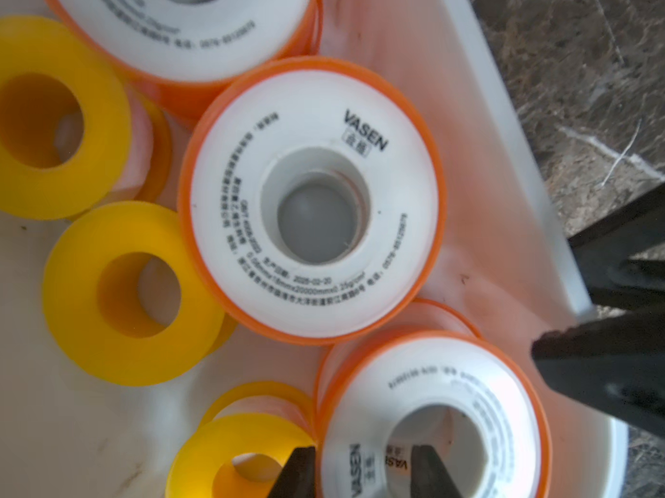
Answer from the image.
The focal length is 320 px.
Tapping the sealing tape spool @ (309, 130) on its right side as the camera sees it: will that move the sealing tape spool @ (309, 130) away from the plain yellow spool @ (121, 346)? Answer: no
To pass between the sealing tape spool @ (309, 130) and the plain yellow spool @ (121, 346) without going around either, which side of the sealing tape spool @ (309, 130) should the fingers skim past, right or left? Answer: left
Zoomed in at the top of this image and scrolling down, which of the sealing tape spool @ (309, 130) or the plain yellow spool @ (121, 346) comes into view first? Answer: the sealing tape spool
